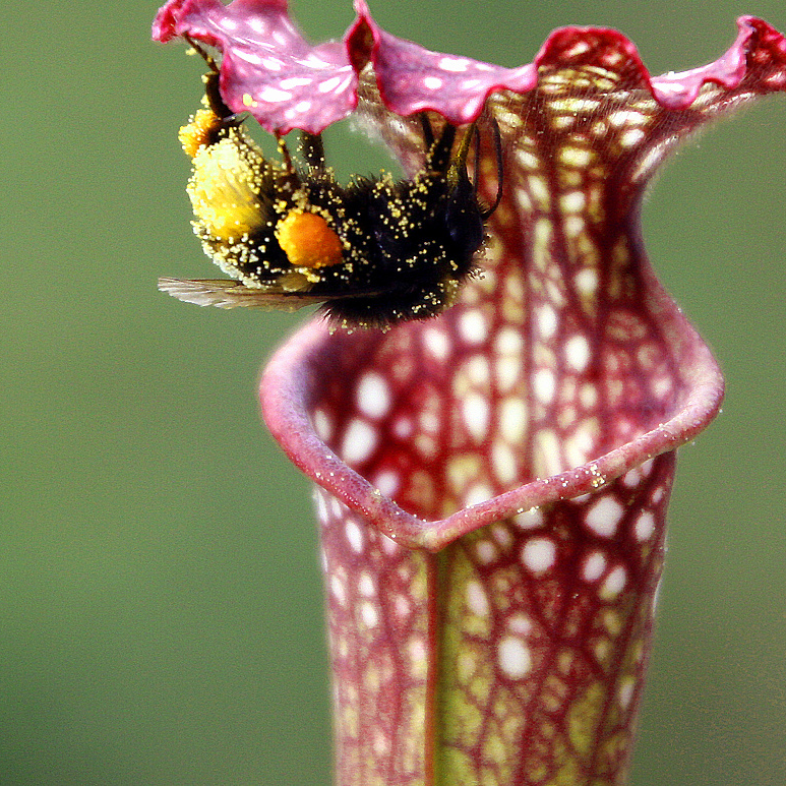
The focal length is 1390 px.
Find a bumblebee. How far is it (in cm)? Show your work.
Position in the image: (329, 224)
Edge pixels: (192, 202), (482, 245)
Size in the image = sqrt((482 - 192)**2 + (245 - 202)**2) = 293 px
True size ~ 1.5 cm
Depth = focal length * true size / size in the image = 1390 * 1.5 / 293 = 7.1 cm
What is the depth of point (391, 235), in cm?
7.2
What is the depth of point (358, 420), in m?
0.088
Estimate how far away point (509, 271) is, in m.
0.086
